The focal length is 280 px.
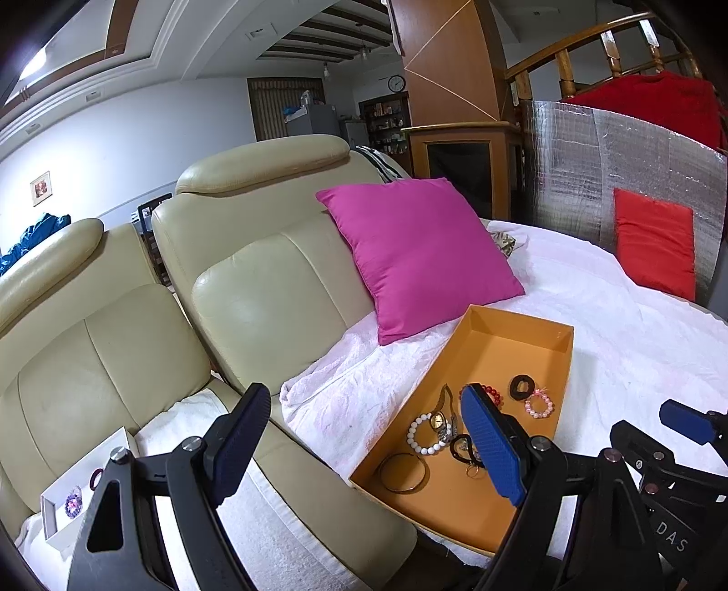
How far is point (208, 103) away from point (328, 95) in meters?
2.39

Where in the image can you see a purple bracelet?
[73,501]

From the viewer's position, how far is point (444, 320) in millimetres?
561

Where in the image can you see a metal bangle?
(404, 473)

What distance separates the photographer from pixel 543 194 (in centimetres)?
96.3

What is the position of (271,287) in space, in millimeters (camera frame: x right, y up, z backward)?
(-183, 47, -535)

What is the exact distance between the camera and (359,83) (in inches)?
166.09

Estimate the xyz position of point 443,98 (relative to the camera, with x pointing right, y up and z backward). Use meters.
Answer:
(0.317, 0.845, -0.839)

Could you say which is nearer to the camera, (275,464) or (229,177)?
(275,464)

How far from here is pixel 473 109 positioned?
792 millimetres

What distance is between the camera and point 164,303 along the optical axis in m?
0.55

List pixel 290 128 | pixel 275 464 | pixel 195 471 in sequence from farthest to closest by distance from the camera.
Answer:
pixel 290 128 → pixel 275 464 → pixel 195 471

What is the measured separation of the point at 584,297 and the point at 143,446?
42.24 inches

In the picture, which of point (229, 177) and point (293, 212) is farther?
point (293, 212)

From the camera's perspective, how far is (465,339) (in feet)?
1.65

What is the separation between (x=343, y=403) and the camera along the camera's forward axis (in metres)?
0.47

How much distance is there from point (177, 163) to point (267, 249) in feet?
12.24

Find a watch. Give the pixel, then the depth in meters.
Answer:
(437, 420), 0.374 meters

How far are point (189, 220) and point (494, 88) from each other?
1.08 meters

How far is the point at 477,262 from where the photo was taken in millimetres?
580

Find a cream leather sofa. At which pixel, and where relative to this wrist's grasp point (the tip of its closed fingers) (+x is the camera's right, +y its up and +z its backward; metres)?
(255, 291), offset (-0.214, 0.075, -0.392)
